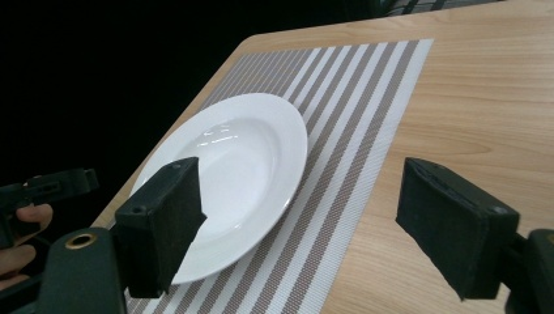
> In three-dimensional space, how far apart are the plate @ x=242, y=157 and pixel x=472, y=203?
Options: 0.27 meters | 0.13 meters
0.27 meters
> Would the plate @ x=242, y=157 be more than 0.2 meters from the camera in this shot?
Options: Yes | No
Yes
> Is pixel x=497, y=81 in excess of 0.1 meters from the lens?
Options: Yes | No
Yes
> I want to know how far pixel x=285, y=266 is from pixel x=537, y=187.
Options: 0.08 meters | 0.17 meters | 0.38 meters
0.17 meters
